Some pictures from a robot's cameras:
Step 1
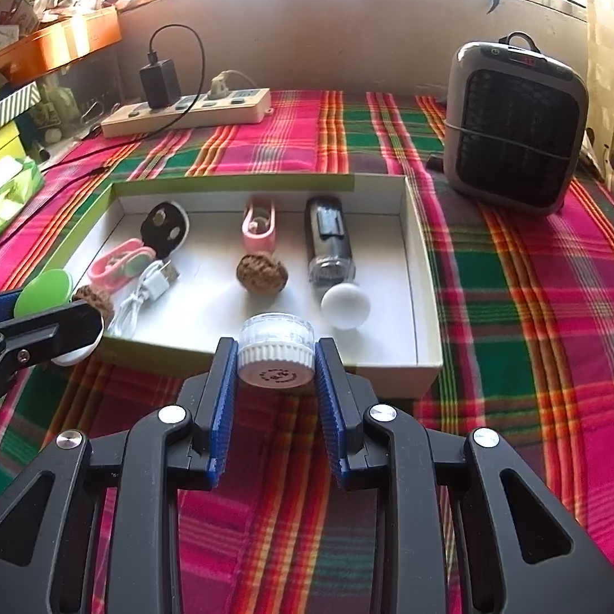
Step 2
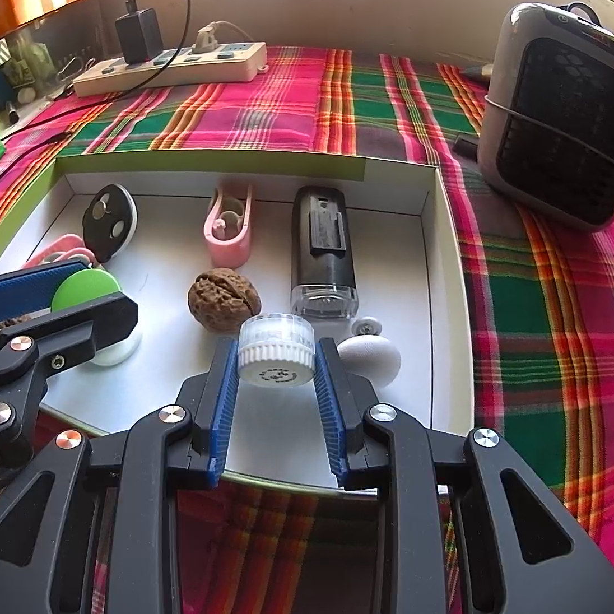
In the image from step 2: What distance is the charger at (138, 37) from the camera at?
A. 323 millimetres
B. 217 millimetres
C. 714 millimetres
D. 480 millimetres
A
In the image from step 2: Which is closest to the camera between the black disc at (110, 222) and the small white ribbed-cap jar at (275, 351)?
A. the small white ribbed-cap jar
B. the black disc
A
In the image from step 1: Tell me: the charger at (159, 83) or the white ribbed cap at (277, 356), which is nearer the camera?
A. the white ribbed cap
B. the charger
A
